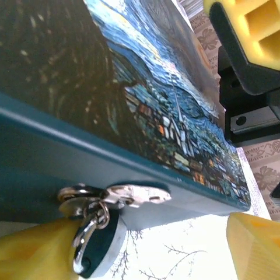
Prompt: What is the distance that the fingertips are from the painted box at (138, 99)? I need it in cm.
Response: 5.6 cm

